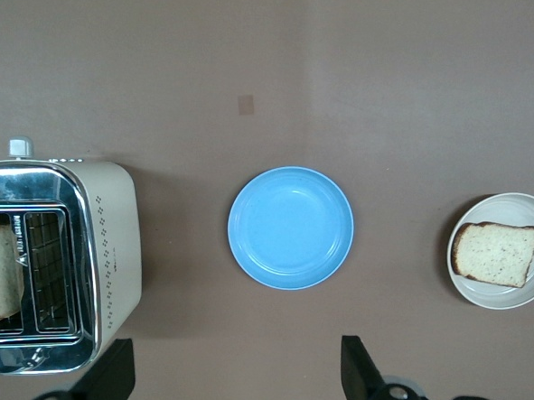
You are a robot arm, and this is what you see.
Q1. Would moving the gripper 70 cm in its pointing direction leave it still before the blue plate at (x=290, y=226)? (Y/N)
A1. N.

Q2. does the gripper's pointing line pass within 2.2 cm of the blue plate
(Y/N)
A2. N.

Q3. Could you work out how far sideways the hand has to go to line up with the toaster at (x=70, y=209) (cm)? No need to be exact. Leave out the unit. Use signs: + is right.
A3. -20

Q4. What's the distance from my viewpoint to the toaster (cm)? No need to be exact. Leave out the unit.
A4. 38

